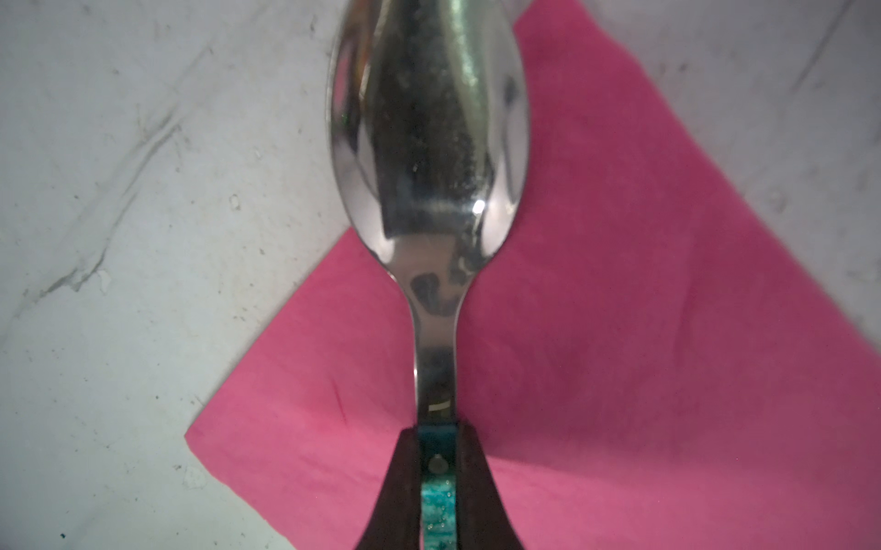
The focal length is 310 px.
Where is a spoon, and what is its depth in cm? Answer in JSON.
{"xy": [426, 88], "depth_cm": 6.5}
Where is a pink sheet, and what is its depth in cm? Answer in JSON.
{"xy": [671, 381], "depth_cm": 7.8}
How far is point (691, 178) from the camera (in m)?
0.065
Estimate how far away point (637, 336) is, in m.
0.077
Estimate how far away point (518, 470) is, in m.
0.096
